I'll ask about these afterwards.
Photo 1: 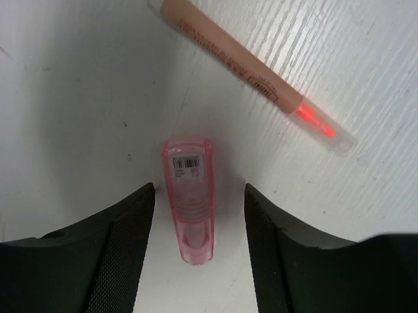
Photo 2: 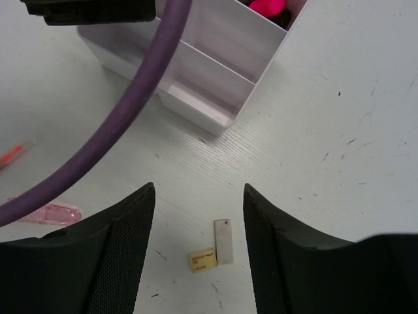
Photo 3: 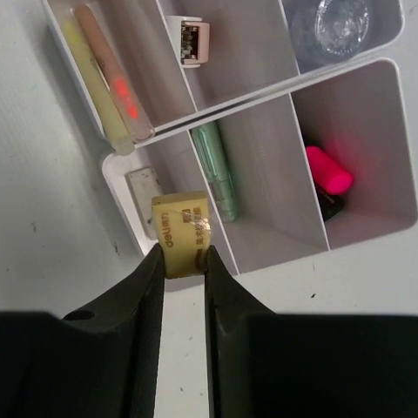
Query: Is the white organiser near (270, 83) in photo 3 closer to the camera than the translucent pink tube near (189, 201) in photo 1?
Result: no
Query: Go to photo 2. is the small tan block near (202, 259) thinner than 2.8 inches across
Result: yes
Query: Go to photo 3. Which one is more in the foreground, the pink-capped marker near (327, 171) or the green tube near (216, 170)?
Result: the pink-capped marker
